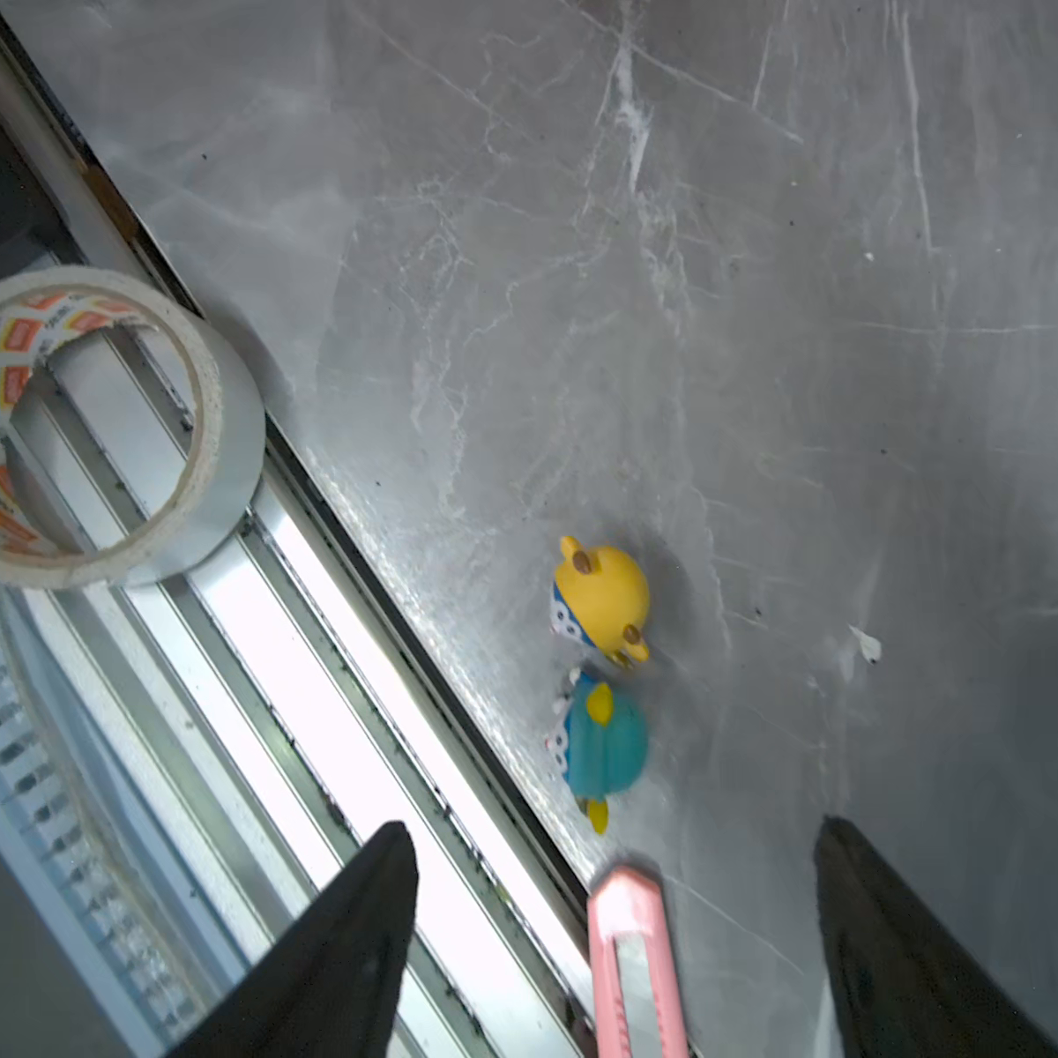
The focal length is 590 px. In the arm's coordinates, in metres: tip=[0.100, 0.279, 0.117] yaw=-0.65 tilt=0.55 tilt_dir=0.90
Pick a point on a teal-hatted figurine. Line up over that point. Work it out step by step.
Teal-hatted figurine: at (595, 747)
Spot straight below the gripper: (616, 743)
Error right in the image: about -0.006 m
Error up in the image: about -0.001 m
Image right, in the arm's axes = (cos(yaw), sin(yaw)) = (cos(-0.65), sin(-0.65)) = (0.796, -0.605)
Image up, in the arm's axes = (-sin(yaw), cos(yaw)) = (0.605, 0.796)
Move = error right * image right + error up * image up = -0.006 * (0.796, -0.605) + (-0.001) * (0.605, 0.796) = (-0.005, 0.003) m
Target = tip + move = (0.100, 0.279) + (-0.005, 0.003) = (0.095, 0.282) m
Distance to move = sqrt((-0.005)^2 + 0.003^2) = 0.006 m
Lined up to begin with (within 0.02 m)? 0.006 < 0.02, so yes
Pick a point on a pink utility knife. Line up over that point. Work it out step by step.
Pink utility knife: at (625, 909)
Spot straight below the gripper: (616, 743)
Error right in the image: about 0.004 m
Error up in the image: about -0.058 m
Image right, in the arm's axes = (cos(yaw), sin(yaw)) = (cos(-0.65), sin(-0.65)) = (0.796, -0.605)
Image up, in the arm's axes = (-sin(yaw), cos(yaw)) = (0.605, 0.796)
Move = error right * image right + error up * image up = 0.004 * (0.796, -0.605) + (-0.058) * (0.605, 0.796) = (-0.032, -0.049) m
Target = tip + move = (0.100, 0.279) + (-0.032, -0.049) = (0.068, 0.230) m
Distance to move = sqrt((-0.032)^2 + (-0.049)^2) = 0.059 m
Lined up to begin with (within 0.02 m)? 0.059 >= 0.02, so no
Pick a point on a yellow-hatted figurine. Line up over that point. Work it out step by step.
Yellow-hatted figurine: at (601, 597)
Spot straight below the gripper: (616, 743)
Error right in the image: about -0.004 m
Error up in the image: about 0.036 m
Image right, in the arm's axes = (cos(yaw), sin(yaw)) = (cos(-0.65), sin(-0.65)) = (0.796, -0.605)
Image up, in the arm's axes = (-sin(yaw), cos(yaw)) = (0.605, 0.796)
Move = error right * image right + error up * image up = -0.004 * (0.796, -0.605) + 0.036 * (0.605, 0.796) = (0.019, 0.031) m
Target = tip + move = (0.100, 0.279) + (0.019, 0.031) = (0.119, 0.310) m
Distance to move = sqrt(0.019^2 + 0.031^2) = 0.036 m
Lined up to begin with (within 0.02 m)? 0.036 >= 0.02, so no
